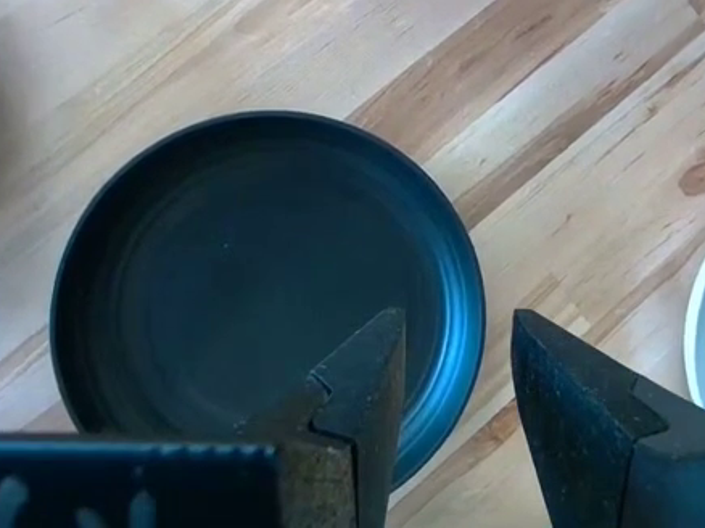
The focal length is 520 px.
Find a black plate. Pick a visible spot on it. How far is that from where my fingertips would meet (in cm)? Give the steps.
Where the fingertips would meet: pixel (465, 333), depth: about 11.0 cm
Black plate: pixel (272, 229), depth: about 26.2 cm
Forward = object depth - fingertip depth = 26.2 - 11.0 = 15.2 cm
Right of the fingertips: about -8.3 cm
Down from the fingertips: about -2.6 cm
Total distance = sqrt(forward^2 + right^2 + down^2) = sqrt(15.2^2 + (-8.3)^2 + (-2.6)^2) = 17.5 cm
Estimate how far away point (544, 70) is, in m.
0.291
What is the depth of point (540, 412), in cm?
8.7
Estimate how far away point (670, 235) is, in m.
0.306
